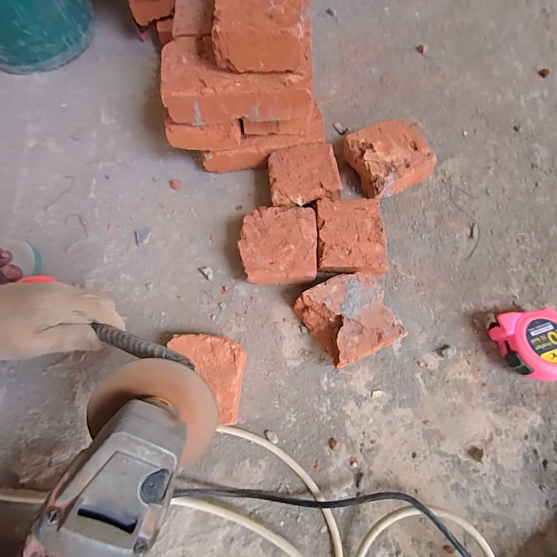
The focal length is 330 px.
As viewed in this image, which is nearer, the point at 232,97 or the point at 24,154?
the point at 232,97

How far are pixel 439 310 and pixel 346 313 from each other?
14.8 centimetres

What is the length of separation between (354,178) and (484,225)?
0.205 meters

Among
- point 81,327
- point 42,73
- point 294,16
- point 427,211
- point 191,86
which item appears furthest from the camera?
point 42,73

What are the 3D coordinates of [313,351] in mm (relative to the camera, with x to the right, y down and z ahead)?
(48, 100, 452)

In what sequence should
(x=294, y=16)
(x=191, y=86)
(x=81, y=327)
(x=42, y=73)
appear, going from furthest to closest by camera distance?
1. (x=42, y=73)
2. (x=191, y=86)
3. (x=294, y=16)
4. (x=81, y=327)

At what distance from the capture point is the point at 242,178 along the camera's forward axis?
0.544 metres

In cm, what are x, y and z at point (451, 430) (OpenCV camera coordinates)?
(21.4, 18.8, 41.1)

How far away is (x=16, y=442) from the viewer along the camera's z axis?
412mm

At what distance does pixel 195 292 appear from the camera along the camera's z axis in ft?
1.582

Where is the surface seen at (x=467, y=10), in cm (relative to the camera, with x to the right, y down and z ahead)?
(35.4, -50.1, 62.2)

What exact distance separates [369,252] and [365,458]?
0.259 meters

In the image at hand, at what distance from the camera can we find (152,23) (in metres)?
0.597

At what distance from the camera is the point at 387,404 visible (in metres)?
0.426

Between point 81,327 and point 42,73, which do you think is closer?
point 81,327

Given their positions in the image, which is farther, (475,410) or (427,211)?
(427,211)

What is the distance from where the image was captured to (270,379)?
1.447 feet

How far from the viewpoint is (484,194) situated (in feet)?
1.679

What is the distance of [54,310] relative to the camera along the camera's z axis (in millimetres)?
315

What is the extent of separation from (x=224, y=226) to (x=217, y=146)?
0.117m

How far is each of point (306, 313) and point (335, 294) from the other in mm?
49

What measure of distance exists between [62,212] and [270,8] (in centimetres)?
41.1

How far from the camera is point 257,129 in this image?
0.492m
